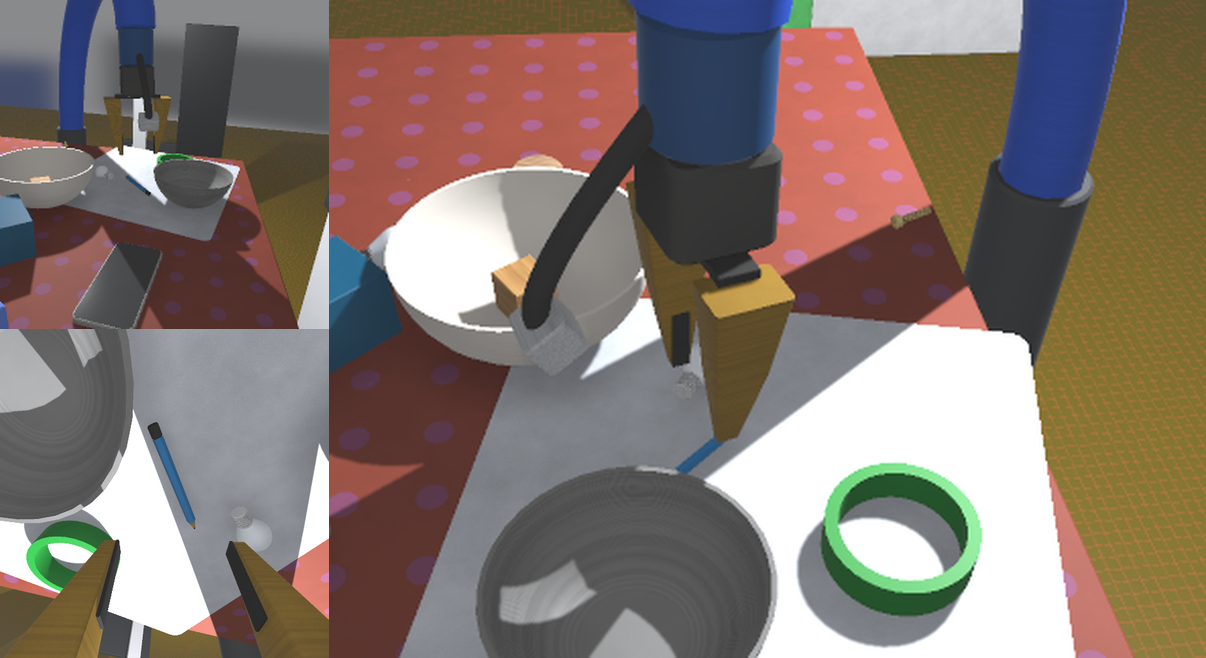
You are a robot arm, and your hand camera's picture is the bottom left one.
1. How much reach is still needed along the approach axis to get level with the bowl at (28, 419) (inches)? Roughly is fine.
3 inches from the fingertips.
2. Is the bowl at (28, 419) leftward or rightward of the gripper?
Left, judging by the image.
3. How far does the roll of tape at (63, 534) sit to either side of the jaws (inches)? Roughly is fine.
4 inches to the left or so.
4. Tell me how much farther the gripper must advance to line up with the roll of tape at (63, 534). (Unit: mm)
Roughly 50 millimetres ahead of the tips.
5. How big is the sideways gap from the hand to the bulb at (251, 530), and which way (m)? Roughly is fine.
Maybe 0.07 metres to the right.
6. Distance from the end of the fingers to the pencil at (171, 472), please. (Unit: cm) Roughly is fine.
It's 6 centimetres.
